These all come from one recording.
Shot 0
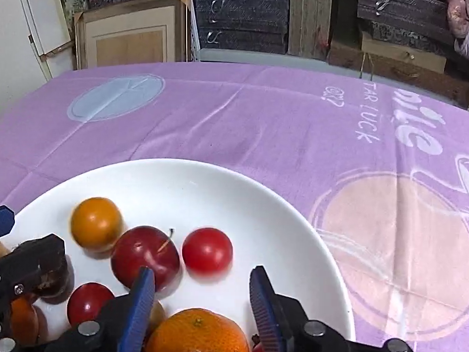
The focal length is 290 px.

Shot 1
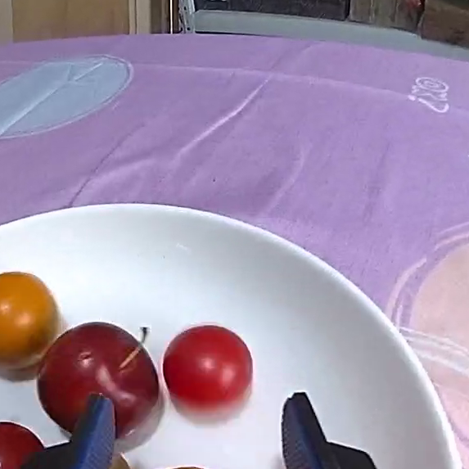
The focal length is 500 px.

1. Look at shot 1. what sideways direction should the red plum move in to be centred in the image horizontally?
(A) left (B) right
(B)
